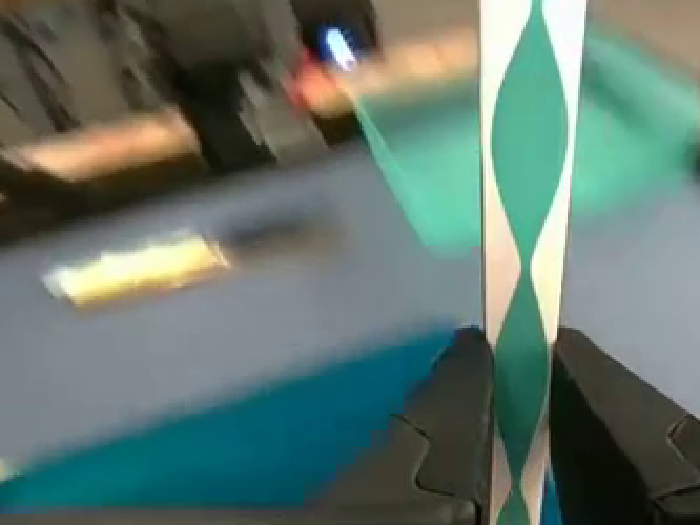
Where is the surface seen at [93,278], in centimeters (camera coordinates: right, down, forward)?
(-19.9, 1.2, 58.4)

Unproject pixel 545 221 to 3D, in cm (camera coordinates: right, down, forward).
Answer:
(2.6, -0.5, 8.9)

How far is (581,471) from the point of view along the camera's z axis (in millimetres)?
83

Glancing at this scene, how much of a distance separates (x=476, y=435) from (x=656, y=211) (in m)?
0.501

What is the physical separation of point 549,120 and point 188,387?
1.379ft

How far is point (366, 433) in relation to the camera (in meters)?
0.401

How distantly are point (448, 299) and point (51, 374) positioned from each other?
0.908ft

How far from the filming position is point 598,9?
297.7 cm

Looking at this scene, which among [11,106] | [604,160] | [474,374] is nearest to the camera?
[474,374]

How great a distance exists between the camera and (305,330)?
491 millimetres

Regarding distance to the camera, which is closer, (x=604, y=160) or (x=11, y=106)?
(x=604, y=160)

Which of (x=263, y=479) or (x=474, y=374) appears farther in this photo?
(x=263, y=479)

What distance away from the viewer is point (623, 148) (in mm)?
498

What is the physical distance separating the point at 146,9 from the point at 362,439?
1.258 feet

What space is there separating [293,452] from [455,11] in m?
3.058

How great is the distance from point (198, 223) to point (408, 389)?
0.302m

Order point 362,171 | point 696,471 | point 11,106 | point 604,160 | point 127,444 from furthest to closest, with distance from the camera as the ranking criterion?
1. point 11,106
2. point 362,171
3. point 604,160
4. point 127,444
5. point 696,471

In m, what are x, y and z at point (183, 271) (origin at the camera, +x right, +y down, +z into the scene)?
(-0.127, 0.007, 0.569)

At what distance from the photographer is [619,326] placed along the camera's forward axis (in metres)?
0.433

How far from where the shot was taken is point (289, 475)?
0.401 metres

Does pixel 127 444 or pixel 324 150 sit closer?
pixel 127 444

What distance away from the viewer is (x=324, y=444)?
1.312 ft

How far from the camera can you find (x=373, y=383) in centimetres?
38.5
